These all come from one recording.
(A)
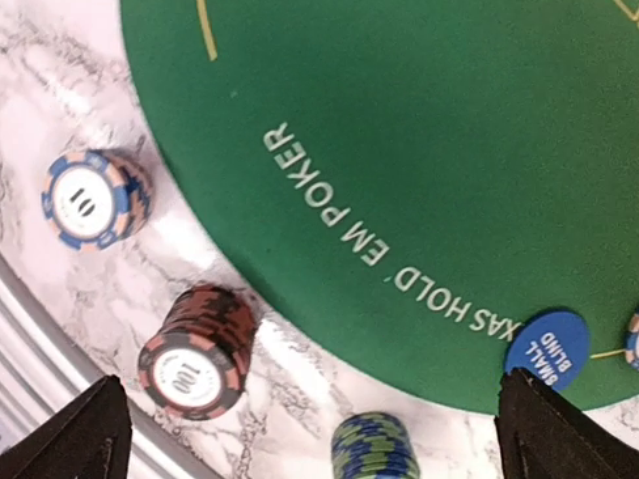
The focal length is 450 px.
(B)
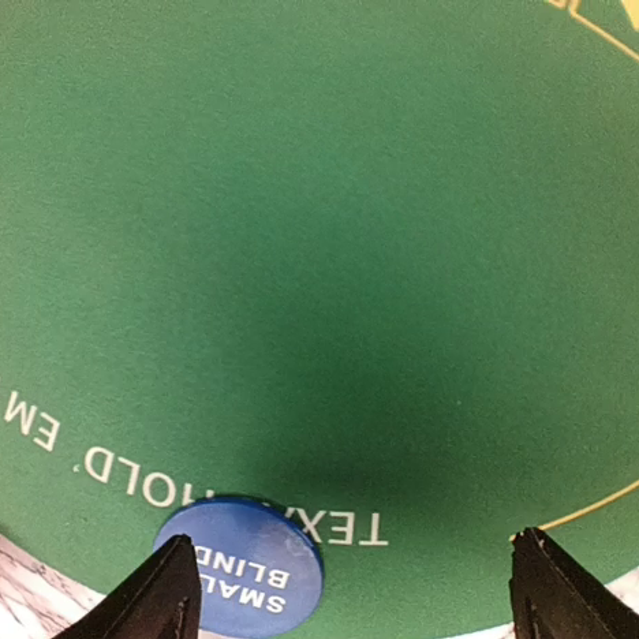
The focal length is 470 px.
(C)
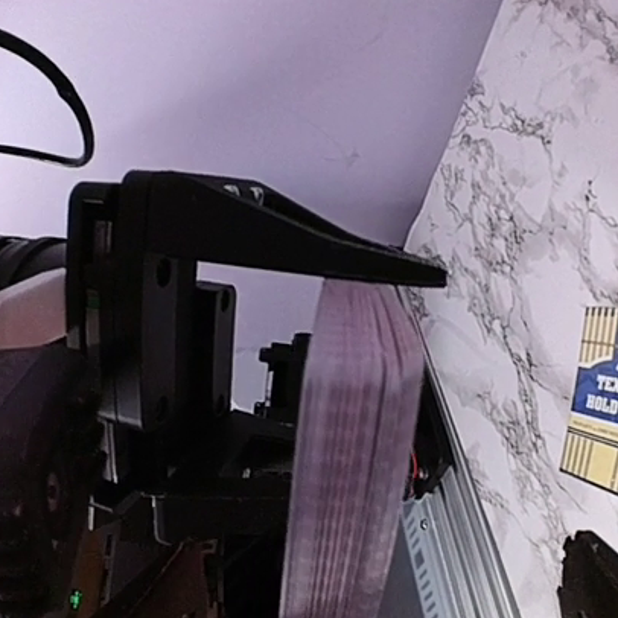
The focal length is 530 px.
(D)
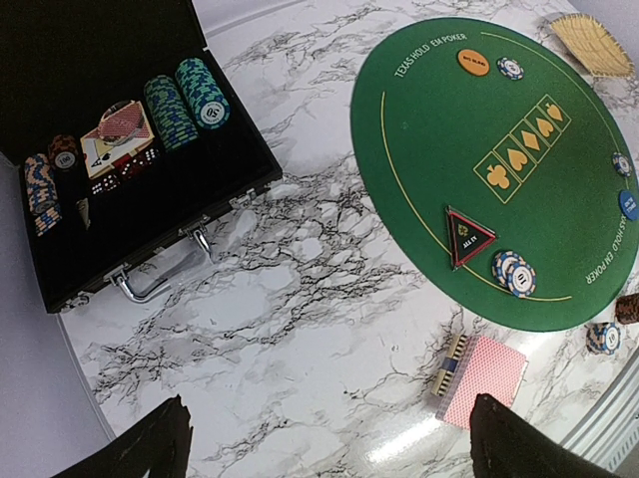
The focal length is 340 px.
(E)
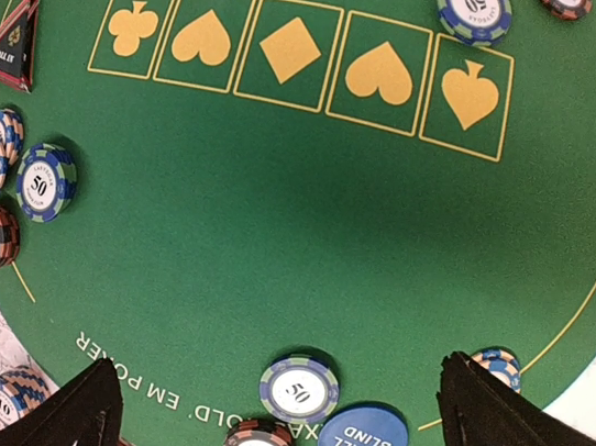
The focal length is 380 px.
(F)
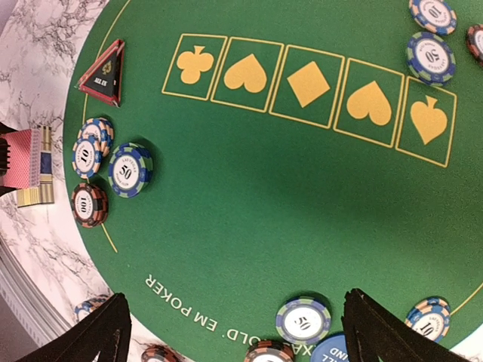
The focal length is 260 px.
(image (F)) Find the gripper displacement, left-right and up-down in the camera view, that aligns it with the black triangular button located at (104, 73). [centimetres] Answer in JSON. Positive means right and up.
{"right_cm": -12.4, "up_cm": 8.5}

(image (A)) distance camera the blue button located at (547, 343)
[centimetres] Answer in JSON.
{"answer_cm": 18.8}

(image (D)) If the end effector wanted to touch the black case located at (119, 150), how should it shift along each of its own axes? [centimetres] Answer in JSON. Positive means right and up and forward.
{"right_cm": -23.3, "up_cm": 5.2, "forward_cm": 27.4}

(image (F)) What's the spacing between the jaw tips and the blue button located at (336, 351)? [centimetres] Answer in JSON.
{"answer_cm": 12.2}

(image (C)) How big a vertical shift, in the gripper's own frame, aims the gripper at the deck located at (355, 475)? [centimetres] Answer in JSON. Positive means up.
{"up_cm": 3.3}

